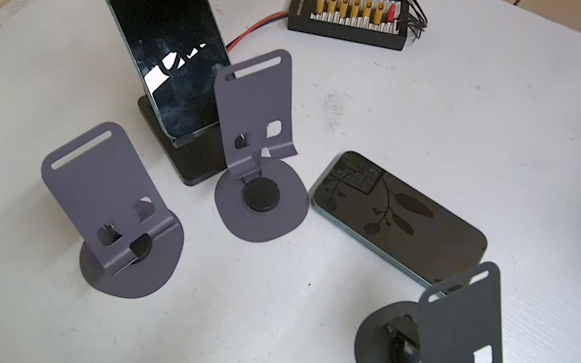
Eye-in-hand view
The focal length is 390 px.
(1) Who is nearer to the camera, the spot at pixel <303, 29> or the spot at pixel <157, 76>? Answer in a sentence.
Solution: Between the spot at pixel <303, 29> and the spot at pixel <157, 76>, the one more in the foreground is the spot at pixel <157, 76>.
(2) Who is nearer to the camera, the spot at pixel <286, 59> or the spot at pixel <341, 185>? Answer in a sentence.
Solution: Between the spot at pixel <286, 59> and the spot at pixel <341, 185>, the one more in the foreground is the spot at pixel <286, 59>.
(3) Who is nearer to the camera, the spot at pixel <178, 137> or the spot at pixel <535, 168>? Answer in a sentence.
Solution: Between the spot at pixel <178, 137> and the spot at pixel <535, 168>, the one more in the foreground is the spot at pixel <178, 137>.
